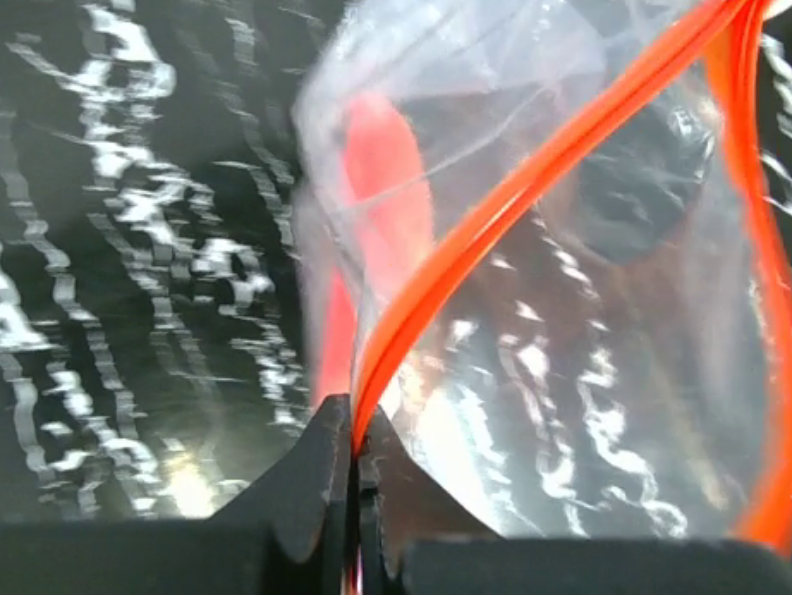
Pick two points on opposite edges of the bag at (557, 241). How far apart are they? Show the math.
Physical size ≈ 29.6 cm
Edge pixels: (301, 262), (775, 225)
Size in the image = √((775 − 301)² + (262 − 225)²) = 475 px
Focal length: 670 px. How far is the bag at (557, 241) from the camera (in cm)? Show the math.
Depth = focal length × physical size ÷ size in the image = 670 × 29.6 ÷ 475 = 41.8 cm
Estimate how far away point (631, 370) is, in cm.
40.6
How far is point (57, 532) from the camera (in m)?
0.034
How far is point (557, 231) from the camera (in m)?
0.388
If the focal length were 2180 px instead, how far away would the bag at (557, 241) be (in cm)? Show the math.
Depth = focal length × physical size ÷ size in the image = 2180 × 29.6 ÷ 475 = 135.8 cm
